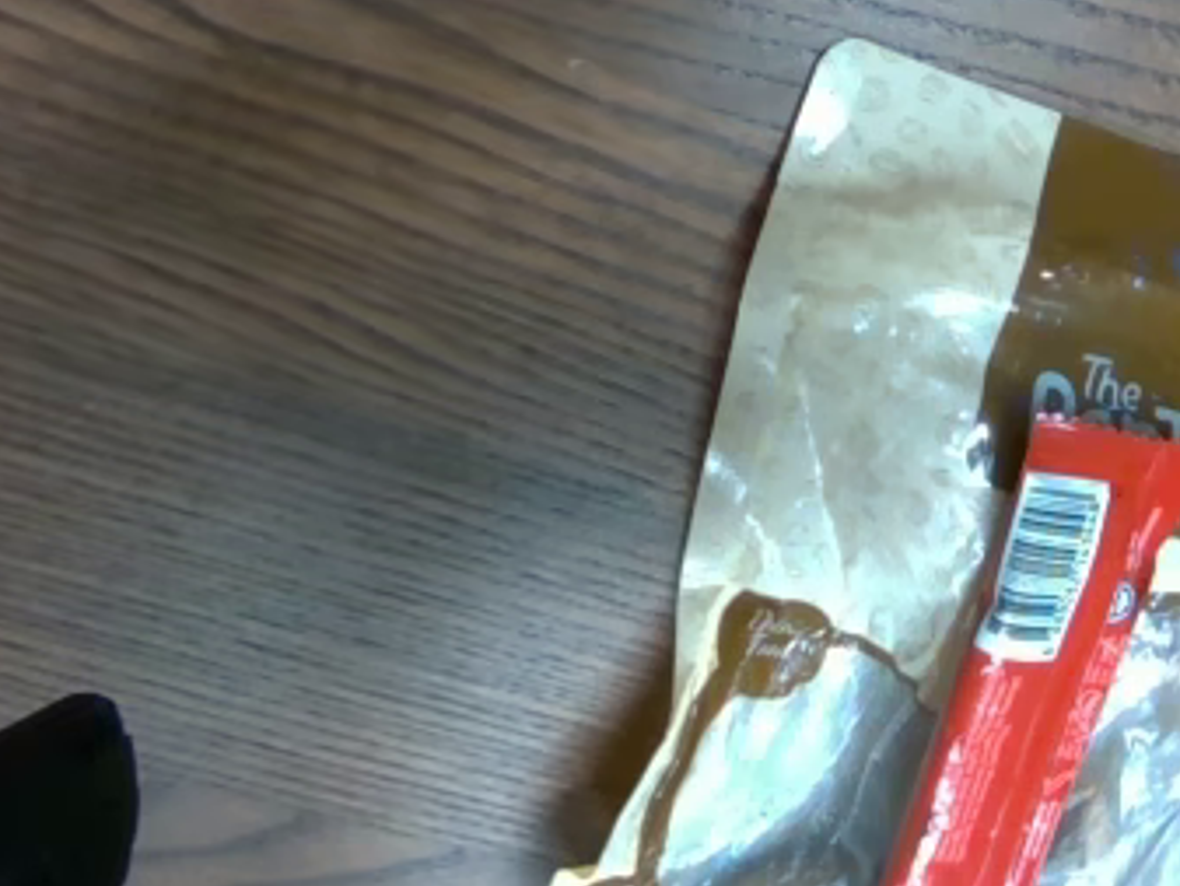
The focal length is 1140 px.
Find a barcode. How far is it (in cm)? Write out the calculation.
Position in the image: (1066, 499)
Endpoints: (1018, 657), (1070, 479)
Span in the image = sqrt((1070 - 1018)^2 + (657 - 479)^2) = 185 px
Actual span ≈ 3.3 cm
Depth = focal length * actual span / span in the image = 1140 * 3.3 / 185 = 20.3 cm
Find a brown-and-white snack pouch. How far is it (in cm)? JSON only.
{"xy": [1010, 267], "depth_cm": 19.9}
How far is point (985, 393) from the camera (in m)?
0.20
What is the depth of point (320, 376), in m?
0.21
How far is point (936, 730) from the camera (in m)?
0.21
